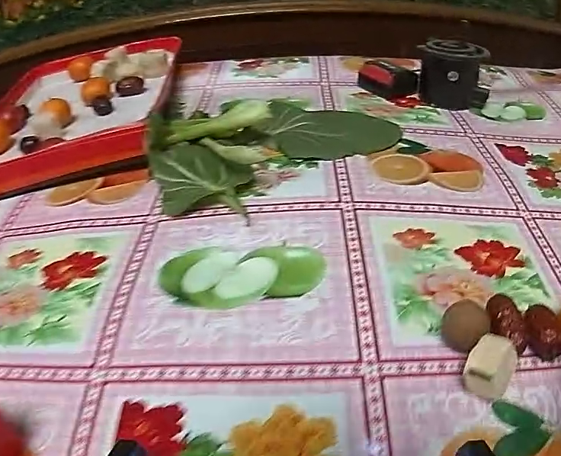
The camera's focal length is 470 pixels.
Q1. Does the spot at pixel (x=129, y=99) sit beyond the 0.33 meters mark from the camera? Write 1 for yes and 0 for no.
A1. 1

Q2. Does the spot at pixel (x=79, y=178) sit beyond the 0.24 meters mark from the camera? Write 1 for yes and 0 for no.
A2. 1

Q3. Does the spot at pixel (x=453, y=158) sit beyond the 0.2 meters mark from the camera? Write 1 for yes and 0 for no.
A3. 1

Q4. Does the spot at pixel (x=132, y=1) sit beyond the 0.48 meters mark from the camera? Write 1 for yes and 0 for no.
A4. 1

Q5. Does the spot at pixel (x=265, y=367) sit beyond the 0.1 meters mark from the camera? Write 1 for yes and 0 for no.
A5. 1

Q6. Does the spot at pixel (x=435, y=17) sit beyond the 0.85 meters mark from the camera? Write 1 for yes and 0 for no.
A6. 1

